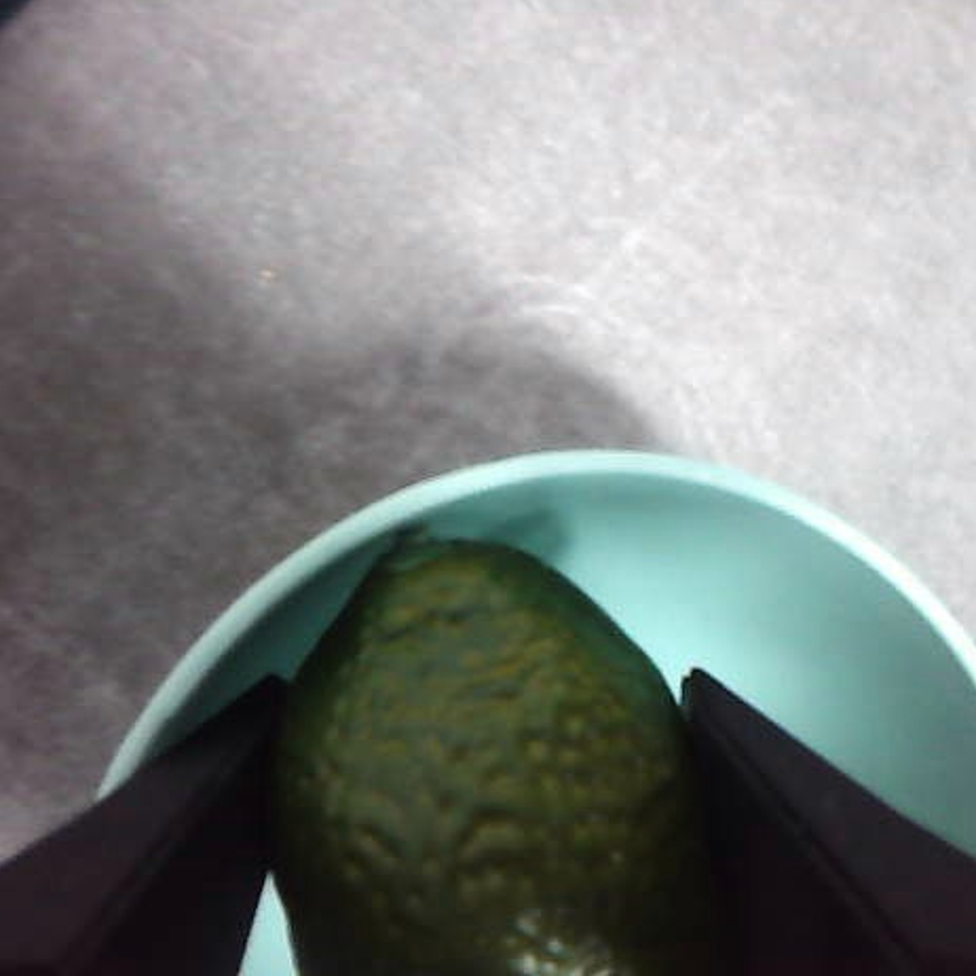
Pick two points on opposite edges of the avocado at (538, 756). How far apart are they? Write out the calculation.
Physical size ≈ 4.4 cm
Edge pixels: (277, 756), (691, 756)
Size in the image = 691 − 277 = 414 px
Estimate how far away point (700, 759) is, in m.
0.109
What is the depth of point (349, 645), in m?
0.102
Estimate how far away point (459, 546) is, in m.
0.111
